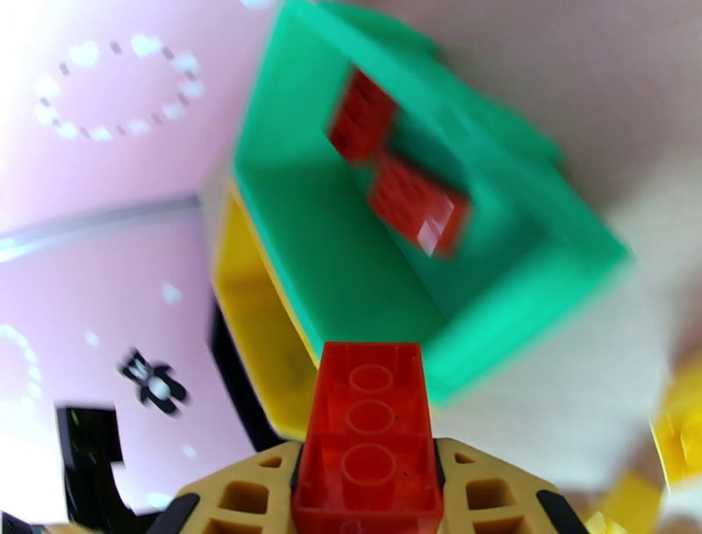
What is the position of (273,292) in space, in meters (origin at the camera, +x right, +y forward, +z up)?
(-0.077, 0.309, -0.013)

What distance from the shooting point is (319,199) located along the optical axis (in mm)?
216

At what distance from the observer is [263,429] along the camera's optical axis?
1.145ft

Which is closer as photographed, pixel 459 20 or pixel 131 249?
pixel 459 20

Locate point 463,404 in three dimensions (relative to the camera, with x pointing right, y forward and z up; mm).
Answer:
(60, 208, -77)

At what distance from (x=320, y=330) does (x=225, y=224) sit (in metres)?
0.131

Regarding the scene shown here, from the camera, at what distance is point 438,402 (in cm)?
17.2

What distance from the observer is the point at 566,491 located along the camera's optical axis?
0.502 feet

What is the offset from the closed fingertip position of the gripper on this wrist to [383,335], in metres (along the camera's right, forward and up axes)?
(0.007, 0.085, 0.021)

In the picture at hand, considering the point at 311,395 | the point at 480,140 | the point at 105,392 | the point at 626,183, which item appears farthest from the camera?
the point at 105,392

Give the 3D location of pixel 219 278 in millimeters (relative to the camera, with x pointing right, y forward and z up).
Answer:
(-119, 291, -2)

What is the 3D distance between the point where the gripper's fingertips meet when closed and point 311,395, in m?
0.188

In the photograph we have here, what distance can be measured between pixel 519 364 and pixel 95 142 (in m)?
0.436

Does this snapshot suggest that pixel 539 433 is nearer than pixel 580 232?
No

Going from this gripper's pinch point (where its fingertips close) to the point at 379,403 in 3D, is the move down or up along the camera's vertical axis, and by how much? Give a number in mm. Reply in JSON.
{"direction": "up", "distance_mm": 17}

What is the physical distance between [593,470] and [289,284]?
0.604 feet

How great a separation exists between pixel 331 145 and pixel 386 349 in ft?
0.534

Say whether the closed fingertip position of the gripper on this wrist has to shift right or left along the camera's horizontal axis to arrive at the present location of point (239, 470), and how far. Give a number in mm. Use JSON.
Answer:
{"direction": "left", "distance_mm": 30}

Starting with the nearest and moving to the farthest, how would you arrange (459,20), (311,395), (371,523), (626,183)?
(371,523) < (626,183) < (459,20) < (311,395)

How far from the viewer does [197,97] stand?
0.297 m

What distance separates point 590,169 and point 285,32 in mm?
152

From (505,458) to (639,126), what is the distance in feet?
0.617

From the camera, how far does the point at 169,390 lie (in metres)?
0.587

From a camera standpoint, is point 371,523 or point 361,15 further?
point 361,15

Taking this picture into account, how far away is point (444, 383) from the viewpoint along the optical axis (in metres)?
0.160

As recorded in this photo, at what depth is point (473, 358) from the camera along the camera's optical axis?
145 mm

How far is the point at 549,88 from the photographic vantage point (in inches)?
5.05
